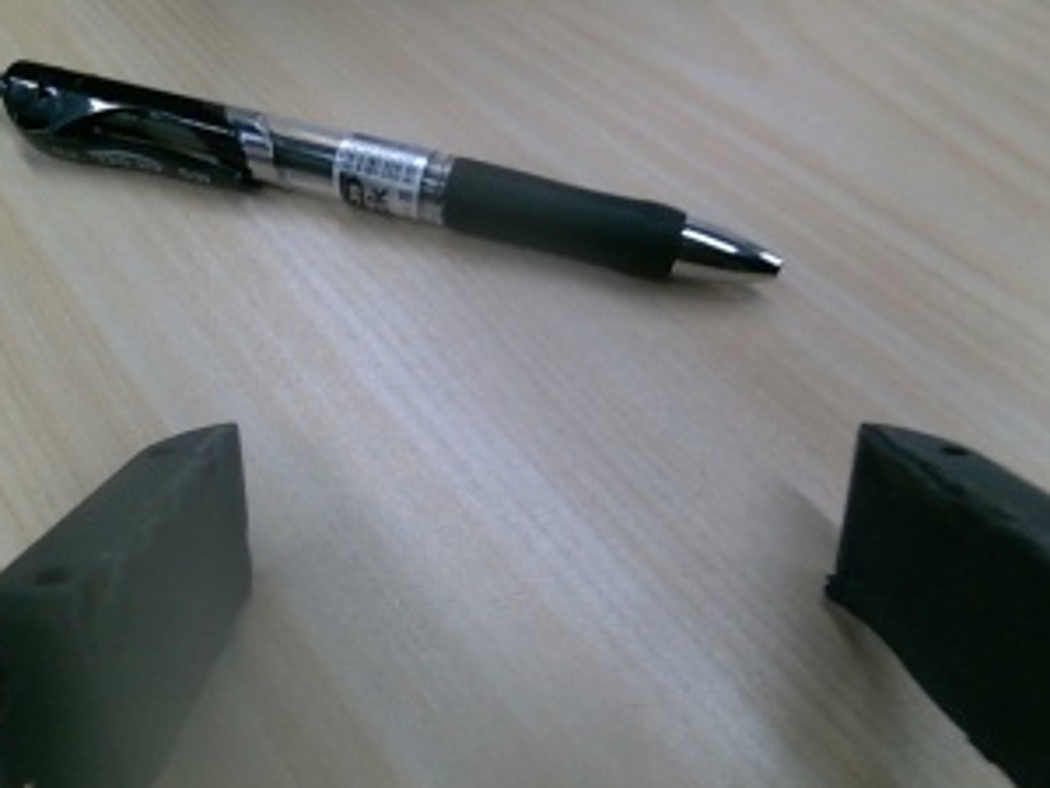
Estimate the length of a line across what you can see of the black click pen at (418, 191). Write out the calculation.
True size ≈ 14.2 cm
Endpoints: (3, 101), (779, 270)
Size in pixels = √((779 − 3)² + (270 − 101)²) = 794 px
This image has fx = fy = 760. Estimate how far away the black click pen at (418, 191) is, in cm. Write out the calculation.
Depth = focal length × true size / size in pixels = 760 × 14.2 / 794 = 13.6 cm
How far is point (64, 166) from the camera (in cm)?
14.3
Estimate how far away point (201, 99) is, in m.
0.138
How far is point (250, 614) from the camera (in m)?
0.103
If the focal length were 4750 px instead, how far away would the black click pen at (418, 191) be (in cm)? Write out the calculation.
Depth = focal length × true size / size in pixels = 4750 × 14.2 / 794 = 84.9 cm
